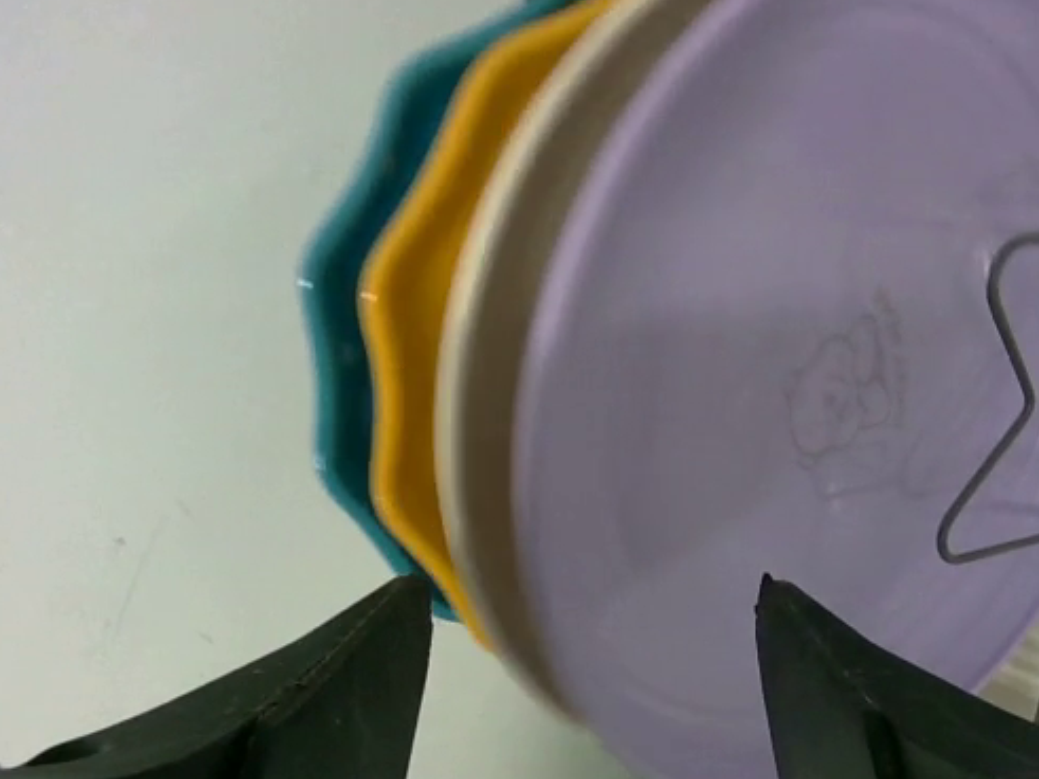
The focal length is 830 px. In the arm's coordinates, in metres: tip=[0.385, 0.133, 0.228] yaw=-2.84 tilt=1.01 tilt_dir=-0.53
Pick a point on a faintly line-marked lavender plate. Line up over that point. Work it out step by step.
Faintly line-marked lavender plate: pixel (858, 375)
Spot straight below the gripper: (816, 528)
Error right in the picture ≈ 0.005 m
Error up in the picture ≈ 0.035 m
Picture right, in the arm's axes = (cos(yaw), sin(yaw)) = (cos(-2.84), sin(-2.84)) = (-0.955, -0.297)
Picture up, in the arm's axes = (-sin(yaw), cos(yaw)) = (0.297, -0.955)
Move = error right × picture right + error up × picture up = 0.005 × (-0.955, -0.297) + 0.035 × (0.297, -0.955) = (0.006, -0.035) m
New position = tip + move = (0.385, 0.133) + (0.006, -0.035) = (0.391, 0.098) m
Distance to move = √(0.006² + (-0.035)²) = 0.036 m
Already lined up (within 0.02 m)? 0.036 ≥ 0.02, so no
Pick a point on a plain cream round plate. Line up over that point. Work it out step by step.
Plain cream round plate: pixel (542, 168)
Spot straight below the gripper: (816, 528)
Error right in the picture ≈ -0.009 m
Error up in the picture ≈ 0.073 m
Picture right, in the arm's axes = (cos(yaw), sin(yaw)) = (cos(-2.84), sin(-2.84)) = (-0.955, -0.297)
Picture up, in the arm's axes = (-sin(yaw), cos(yaw)) = (0.297, -0.955)
Move = error right × picture right + error up × picture up = -0.009 × (-0.955, -0.297) + 0.073 × (0.297, -0.955) = (0.030, -0.067) m
New position = tip + move = (0.385, 0.133) + (0.030, -0.067) = (0.415, 0.066) m
Distance to move = √(0.030² + (-0.067)²) = 0.073 m
Already lined up (within 0.02 m)? 0.073 ≥ 0.02, so no
